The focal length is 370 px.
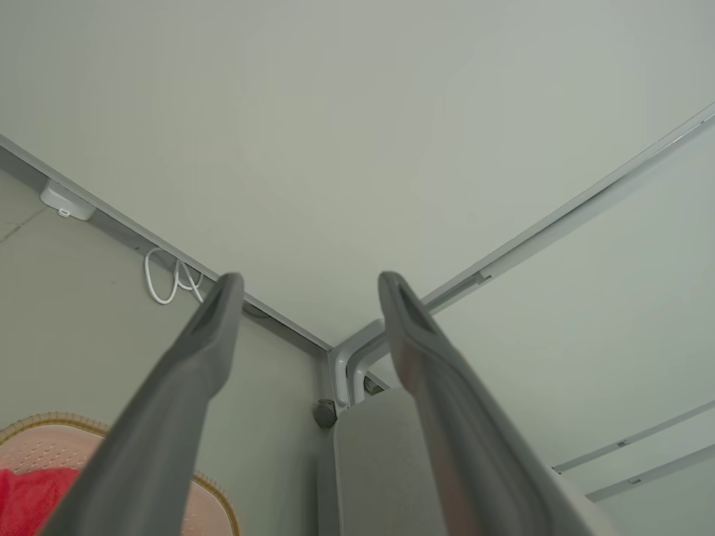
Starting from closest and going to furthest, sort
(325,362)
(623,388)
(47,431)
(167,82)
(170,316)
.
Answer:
(47,431) → (167,82) → (170,316) → (325,362) → (623,388)

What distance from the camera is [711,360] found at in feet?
3.802

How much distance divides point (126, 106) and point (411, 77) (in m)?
0.471

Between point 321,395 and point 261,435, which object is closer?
point 261,435

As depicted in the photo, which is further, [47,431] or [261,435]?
[261,435]

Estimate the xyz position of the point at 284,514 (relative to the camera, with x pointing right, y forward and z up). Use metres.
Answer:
(-0.134, 0.659, -0.454)

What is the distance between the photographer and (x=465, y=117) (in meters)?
0.648

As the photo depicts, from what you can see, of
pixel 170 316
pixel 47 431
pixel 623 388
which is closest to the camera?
pixel 47 431

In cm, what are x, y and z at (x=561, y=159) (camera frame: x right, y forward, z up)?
(39.6, 72.7, 21.1)

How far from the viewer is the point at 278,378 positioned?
86.4 cm

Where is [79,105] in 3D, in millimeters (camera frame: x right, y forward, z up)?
(-455, 535, 267)

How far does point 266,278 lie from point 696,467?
5.051ft

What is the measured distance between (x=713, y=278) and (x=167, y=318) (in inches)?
51.36

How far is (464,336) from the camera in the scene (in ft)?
3.314

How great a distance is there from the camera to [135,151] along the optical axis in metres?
0.595

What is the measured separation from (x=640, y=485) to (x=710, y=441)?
26.8 cm

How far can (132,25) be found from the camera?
1.587ft

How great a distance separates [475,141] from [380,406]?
0.523m

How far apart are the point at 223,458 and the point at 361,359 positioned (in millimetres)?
472

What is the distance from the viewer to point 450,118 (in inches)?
25.43

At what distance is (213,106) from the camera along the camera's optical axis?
0.570 meters

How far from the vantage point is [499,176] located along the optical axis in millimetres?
730

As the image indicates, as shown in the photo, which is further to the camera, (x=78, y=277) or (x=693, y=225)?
(x=693, y=225)
